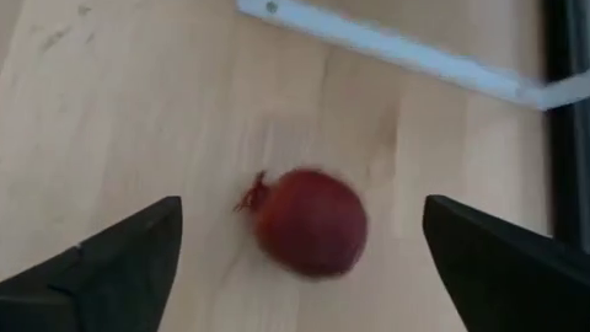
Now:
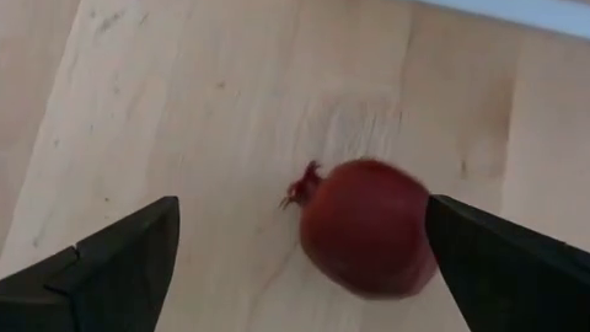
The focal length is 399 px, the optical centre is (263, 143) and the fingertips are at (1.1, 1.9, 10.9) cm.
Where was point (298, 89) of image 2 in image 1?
[237, 109]
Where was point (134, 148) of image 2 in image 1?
[85, 165]
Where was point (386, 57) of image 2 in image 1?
[307, 84]
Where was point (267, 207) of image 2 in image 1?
[216, 212]
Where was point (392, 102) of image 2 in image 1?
[313, 122]
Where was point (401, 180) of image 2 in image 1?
[337, 182]
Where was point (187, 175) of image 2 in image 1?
[142, 188]
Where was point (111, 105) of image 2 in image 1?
[57, 122]
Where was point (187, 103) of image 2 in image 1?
[137, 121]
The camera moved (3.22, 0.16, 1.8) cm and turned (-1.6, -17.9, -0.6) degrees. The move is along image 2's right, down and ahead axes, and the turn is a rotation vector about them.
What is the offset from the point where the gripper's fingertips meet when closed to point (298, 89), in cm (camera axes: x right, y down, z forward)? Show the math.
Same point in image 1: (237, 109)
Lens distortion: small
With the camera's turn undone = (237, 109) rotated by (1.6, 17.9, 0.6) degrees = (364, 97)
Parallax in x = 364 - 298 = 66 px
Pixels from centre = 364 - 263 = 101 px
Depth = (focal length * move right - pixels from centre * move ahead) / parallax = (399 * 3.22 - 101 * 1.8) / 66 = (1284.78 - 181.8) / 66 = 1102.98 / 66 = 16.7 cm
Right of the camera = (x - centre x) * depth / focal length = (298 - 263) * 16.7 / 399 = 1.5 cm
Down from the camera = (y - centre y) * depth / focal length = (89 - 143) * 16.7 / 399 = -2.3 cm
Offset = (right, down, depth) - fingertips = (1.5, -2.3, 16.7) - (1.1, 1.9, 10.9) = (0.4, -4.2, 5.8) cm
If I closed now, would that point be between the fingertips? no
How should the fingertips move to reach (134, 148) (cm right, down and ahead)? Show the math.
Same point in image 1: (85, 165)
Lens distortion: small
With the camera's turn undone = (85, 165) rotated by (1.6, 17.9, 0.6) degrees = (220, 151)
Parallax in x = 220 - 134 = 86 px
Pixels from centre = 220 - 263 = -43 px
Depth = (focal length * move right - pixels from centre * move ahead) / parallax = (399 * 3.22 - (-43) * 1.8) / 86 = (1284.78 - (-77.4)) / 86 = 1362.18 / 86 = 15.8 cm
Right of the camera = (x - centre x) * depth / focal length = (134 - 263) * 15.8 / 399 = -5.1 cm
Down from the camera = (y - centre y) * depth / focal length = (148 - 143) * 15.8 / 399 = 0.2 cm
Offset = (right, down, depth) - fingertips = (-5.1, 0.2, 15.8) - (1.1, 1.9, 10.9) = (-6.2, -1.7, 4.9) cm
If I closed now, would that point be between the fingertips? no
